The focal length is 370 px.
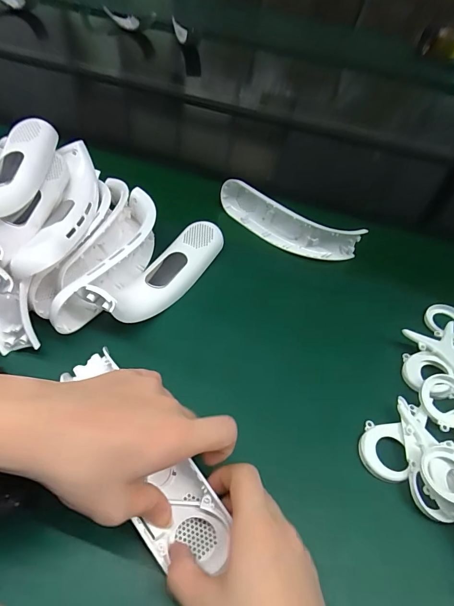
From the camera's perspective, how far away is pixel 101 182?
0.451 m

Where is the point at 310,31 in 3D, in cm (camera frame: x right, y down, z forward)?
(23.7, -76.6, 103.3)

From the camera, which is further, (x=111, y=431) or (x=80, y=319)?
(x=80, y=319)

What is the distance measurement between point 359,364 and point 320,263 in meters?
0.143

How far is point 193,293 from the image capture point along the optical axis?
40.9 cm

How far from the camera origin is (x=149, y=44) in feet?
3.587

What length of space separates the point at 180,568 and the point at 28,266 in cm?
26.0

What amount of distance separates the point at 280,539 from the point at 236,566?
30 millimetres

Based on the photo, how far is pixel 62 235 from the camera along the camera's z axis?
0.345 meters

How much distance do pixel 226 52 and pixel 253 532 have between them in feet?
4.292

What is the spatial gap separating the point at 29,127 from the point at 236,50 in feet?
3.179

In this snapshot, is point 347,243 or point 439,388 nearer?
point 439,388

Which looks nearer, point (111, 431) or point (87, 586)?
point (111, 431)

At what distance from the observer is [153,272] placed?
0.398m

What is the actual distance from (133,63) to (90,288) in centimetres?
114.6

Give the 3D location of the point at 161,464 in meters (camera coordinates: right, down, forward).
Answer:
(-0.039, 0.095, 0.214)

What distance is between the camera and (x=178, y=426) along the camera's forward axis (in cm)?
22.2

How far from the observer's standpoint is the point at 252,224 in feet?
1.672

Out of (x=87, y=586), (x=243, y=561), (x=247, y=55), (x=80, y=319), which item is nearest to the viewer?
(x=243, y=561)

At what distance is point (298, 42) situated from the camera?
107.6 centimetres

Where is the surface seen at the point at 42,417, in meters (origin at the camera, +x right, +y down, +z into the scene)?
(-0.096, 0.059, 0.189)

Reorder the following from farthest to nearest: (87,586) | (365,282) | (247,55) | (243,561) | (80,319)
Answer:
(247,55), (365,282), (80,319), (87,586), (243,561)

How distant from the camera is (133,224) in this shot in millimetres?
468
